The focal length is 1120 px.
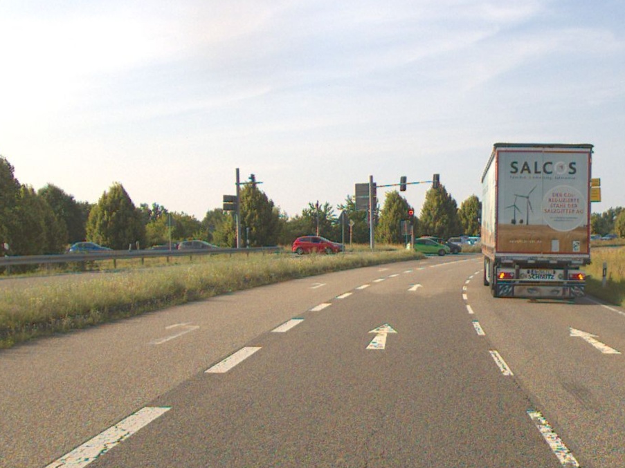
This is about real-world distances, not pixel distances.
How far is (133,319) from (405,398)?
12.3 meters

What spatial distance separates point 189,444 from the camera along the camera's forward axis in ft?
28.5

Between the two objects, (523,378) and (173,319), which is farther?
(173,319)

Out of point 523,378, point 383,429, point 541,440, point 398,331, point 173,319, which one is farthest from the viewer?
point 173,319

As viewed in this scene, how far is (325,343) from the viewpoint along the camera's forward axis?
56.5 feet

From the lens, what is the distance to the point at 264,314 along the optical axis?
79.0 ft

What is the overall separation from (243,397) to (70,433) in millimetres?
2390

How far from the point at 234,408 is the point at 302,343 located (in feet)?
21.7

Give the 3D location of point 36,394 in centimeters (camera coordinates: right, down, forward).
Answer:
(-277, 154, 1158)

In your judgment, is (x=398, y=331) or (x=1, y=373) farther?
(x=398, y=331)

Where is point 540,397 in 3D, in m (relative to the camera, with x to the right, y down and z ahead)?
(2.25, 1.55, 10.90)

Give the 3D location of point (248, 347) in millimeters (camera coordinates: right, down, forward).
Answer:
(-929, 1584, 16517)

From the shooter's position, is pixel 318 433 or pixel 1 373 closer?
pixel 318 433

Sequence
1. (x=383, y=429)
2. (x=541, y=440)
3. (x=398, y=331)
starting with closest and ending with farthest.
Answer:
(x=541, y=440) < (x=383, y=429) < (x=398, y=331)

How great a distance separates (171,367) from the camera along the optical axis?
14.0m

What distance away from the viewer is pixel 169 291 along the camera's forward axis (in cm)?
2847

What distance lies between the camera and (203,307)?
86.5 ft

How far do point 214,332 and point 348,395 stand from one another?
806cm

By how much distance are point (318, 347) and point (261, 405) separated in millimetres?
5827

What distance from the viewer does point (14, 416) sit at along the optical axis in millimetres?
10128

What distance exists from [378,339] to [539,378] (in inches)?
213

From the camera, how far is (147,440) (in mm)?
8809

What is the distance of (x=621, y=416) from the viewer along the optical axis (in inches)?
391
